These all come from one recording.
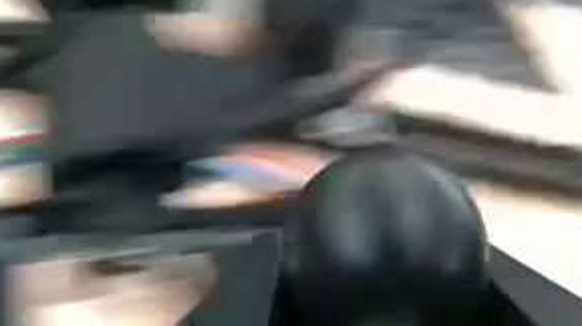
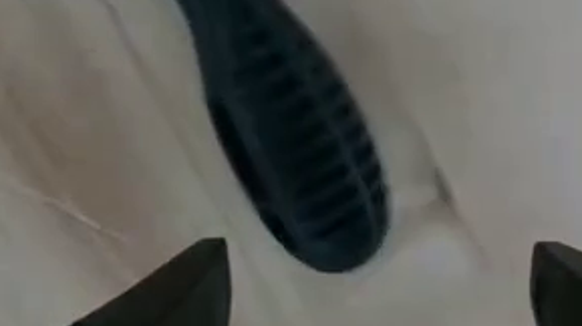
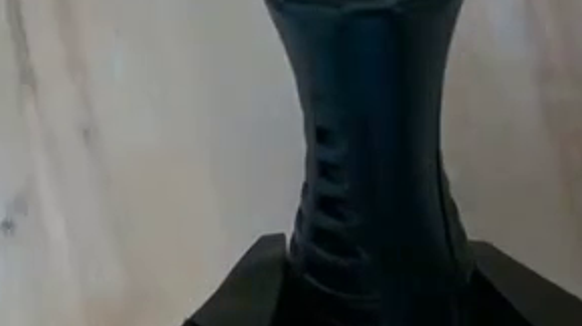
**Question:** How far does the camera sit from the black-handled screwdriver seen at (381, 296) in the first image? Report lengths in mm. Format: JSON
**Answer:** {"value_mm": 80}

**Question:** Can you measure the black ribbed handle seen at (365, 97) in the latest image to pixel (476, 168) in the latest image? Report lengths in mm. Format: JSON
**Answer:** {"value_mm": 55}

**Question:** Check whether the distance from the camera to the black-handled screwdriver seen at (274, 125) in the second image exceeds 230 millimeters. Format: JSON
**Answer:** {"value": false}

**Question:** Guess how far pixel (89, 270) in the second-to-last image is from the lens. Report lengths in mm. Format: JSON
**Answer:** {"value_mm": 151}

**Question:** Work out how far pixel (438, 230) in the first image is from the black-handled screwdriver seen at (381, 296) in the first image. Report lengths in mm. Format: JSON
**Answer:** {"value_mm": 12}

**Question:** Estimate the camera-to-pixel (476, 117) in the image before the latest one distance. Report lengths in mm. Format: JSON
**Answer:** {"value_mm": 152}

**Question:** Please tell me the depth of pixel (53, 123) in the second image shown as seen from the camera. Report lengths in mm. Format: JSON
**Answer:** {"value_mm": 140}

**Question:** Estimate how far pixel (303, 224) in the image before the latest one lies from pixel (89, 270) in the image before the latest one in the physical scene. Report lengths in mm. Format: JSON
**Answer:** {"value_mm": 54}

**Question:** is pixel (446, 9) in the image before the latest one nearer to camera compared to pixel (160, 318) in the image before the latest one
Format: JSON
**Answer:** {"value": false}

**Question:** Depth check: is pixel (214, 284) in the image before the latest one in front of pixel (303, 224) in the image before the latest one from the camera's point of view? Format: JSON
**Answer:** {"value": true}

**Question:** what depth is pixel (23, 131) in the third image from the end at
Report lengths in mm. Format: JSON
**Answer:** {"value_mm": 491}

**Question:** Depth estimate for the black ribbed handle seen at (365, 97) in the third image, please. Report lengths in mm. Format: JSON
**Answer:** {"value_mm": 74}

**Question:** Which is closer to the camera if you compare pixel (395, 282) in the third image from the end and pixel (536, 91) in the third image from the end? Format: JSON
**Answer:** {"value": "pixel (395, 282) in the third image from the end"}

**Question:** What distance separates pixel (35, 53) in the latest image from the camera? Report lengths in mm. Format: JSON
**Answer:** {"value_mm": 150}

